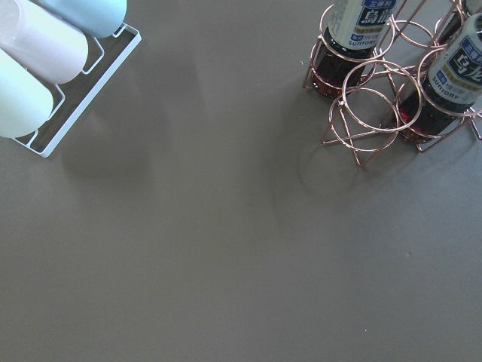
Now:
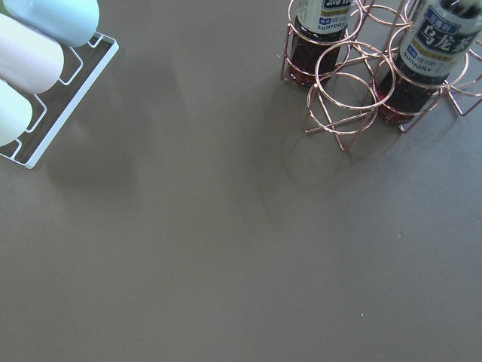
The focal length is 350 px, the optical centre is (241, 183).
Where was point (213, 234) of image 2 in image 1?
[227, 241]
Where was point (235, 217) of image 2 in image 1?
[248, 222]
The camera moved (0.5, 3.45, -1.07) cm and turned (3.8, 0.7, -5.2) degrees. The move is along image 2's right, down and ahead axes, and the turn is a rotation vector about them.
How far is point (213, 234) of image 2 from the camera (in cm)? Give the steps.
Match in image 1: (227, 241)
Lens distortion: small
Corrected for the turn = (227, 241) rotated by (-3.8, -0.7, 5.2) degrees = (216, 263)
Disparity in y = 263 − 234 = 29 px
Pixels from centre = 263 − 183 = 80 px
Depth = (focal length × move down − pixels from centre × move ahead) ÷ disparity = (350 × 3.45 − 80 × (-1.07)) ÷ 29 = (1207.5 − (-85.6)) ÷ 29 = 1293.1 ÷ 29 = 44.6 cm
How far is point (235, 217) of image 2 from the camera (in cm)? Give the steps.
Match in image 1: (248, 222)
Lens distortion: small
Corrected for the turn = (248, 222) rotated by (-3.8, -0.7, 5.2) degrees = (239, 246)
Disparity in y = 246 − 217 = 29 px
Pixels from centre = 246 − 183 = 63 px
Depth = (focal length × move down − pixels from centre × move ahead) ÷ disparity = (350 × 3.45 − 63 × (-1.07)) ÷ 29 = (1207.5 − (-67.41)) ÷ 29 = 1274.91 ÷ 29 = 44.0 cm
